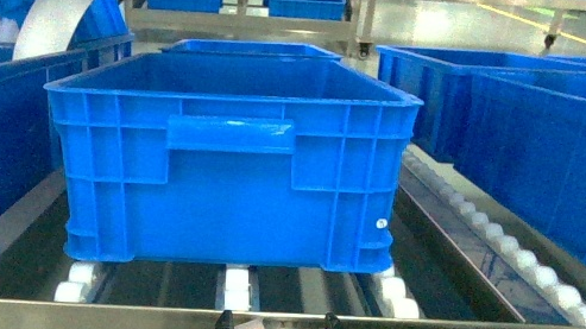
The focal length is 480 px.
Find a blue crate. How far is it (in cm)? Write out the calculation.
Position in the image: (203, 158)
Opposite edges: (63, 153), (399, 168)
Size in pixels = sqrt((399 - 63)**2 + (168 - 153)**2) = 336 px
Real size ~ 29.1 cm
Depth = focal length * real size / size in pixels = 480 * 29.1 / 336 = 41.6 cm
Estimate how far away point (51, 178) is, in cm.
61.4
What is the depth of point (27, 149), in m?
0.567
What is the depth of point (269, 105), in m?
0.383
